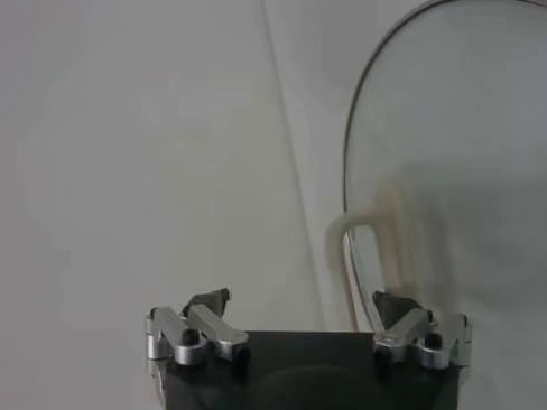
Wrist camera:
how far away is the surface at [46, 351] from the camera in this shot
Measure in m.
0.479
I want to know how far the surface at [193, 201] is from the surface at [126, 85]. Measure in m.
0.177
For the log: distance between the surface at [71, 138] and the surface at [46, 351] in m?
0.276
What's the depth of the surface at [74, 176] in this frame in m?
0.489
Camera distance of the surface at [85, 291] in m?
0.485
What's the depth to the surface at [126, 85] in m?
0.499
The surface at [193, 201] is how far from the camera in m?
0.502
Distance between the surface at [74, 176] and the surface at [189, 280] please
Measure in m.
0.202
